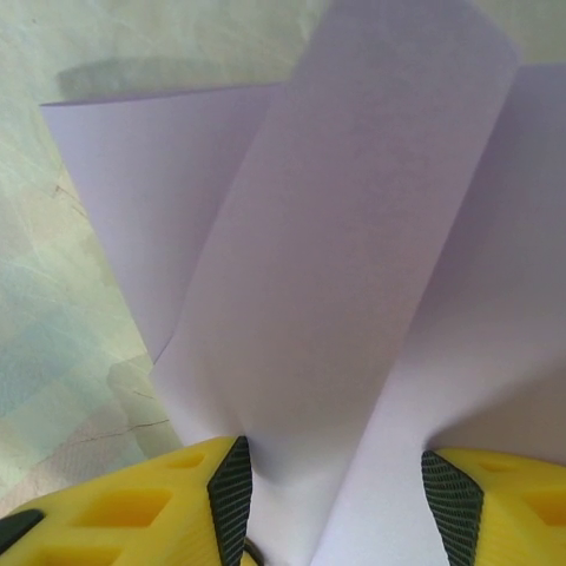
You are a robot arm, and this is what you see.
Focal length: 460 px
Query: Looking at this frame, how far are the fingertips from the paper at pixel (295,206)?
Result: Roughly 5.3 centimetres.
